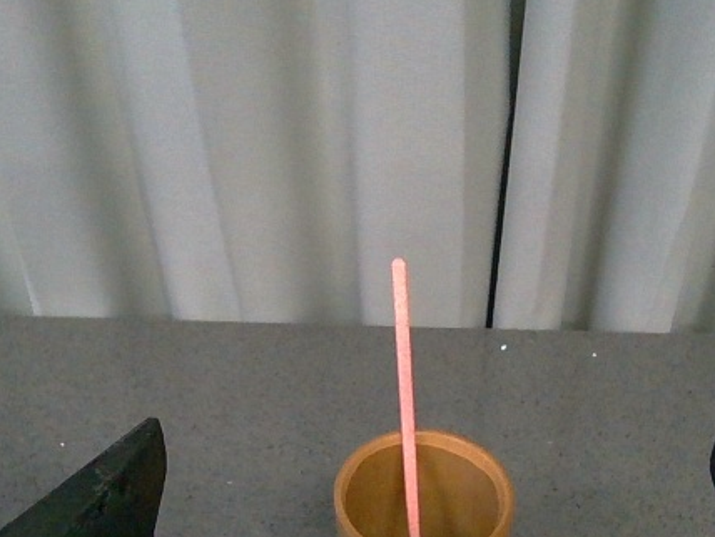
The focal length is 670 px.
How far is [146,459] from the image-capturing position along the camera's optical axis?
92 millimetres

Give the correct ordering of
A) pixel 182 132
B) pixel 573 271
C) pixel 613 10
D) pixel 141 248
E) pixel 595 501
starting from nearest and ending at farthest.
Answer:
pixel 595 501 → pixel 613 10 → pixel 182 132 → pixel 573 271 → pixel 141 248

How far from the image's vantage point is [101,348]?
2.084 ft

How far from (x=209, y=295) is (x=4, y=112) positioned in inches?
9.51

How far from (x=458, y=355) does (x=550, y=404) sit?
0.321 feet

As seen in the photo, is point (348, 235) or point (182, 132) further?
point (348, 235)

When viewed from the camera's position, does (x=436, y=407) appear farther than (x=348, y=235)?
No

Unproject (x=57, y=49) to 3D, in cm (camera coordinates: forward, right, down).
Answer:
(57.0, -25.3, -18.5)

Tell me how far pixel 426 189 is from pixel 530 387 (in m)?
0.192

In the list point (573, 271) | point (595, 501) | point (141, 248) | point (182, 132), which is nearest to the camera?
point (595, 501)

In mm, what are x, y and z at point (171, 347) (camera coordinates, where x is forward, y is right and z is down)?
(634, -177, 75)

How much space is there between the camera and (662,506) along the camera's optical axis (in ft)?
1.460

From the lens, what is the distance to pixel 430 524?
34.5cm

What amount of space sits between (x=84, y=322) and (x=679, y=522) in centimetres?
56.3

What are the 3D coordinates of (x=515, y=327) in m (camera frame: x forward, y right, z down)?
(0.644, 0.154, 0.057)

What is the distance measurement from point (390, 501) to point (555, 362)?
0.313m

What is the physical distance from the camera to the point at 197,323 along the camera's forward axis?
2.195ft

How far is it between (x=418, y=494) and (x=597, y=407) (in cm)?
26.0

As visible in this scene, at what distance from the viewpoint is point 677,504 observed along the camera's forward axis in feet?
1.459

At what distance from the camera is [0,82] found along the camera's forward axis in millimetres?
571

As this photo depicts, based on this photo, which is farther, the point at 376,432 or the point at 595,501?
the point at 376,432

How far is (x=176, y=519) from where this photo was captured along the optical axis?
1.475 feet

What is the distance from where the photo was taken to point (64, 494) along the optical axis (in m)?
0.080
